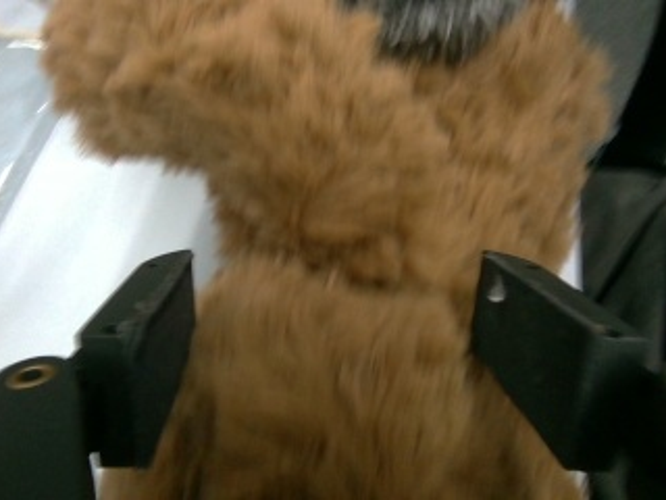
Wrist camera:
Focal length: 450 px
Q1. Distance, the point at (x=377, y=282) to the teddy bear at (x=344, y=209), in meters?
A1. Estimated: 0.023 m.

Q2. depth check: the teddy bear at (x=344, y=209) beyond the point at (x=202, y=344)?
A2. Yes

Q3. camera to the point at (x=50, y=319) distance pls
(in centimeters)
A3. I'd say 21.5 cm.

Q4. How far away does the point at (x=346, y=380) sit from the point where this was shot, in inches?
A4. 4.6 in from the camera.

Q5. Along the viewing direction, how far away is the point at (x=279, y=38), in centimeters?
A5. That's 12.3 cm.

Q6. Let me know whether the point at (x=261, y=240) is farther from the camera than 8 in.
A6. No

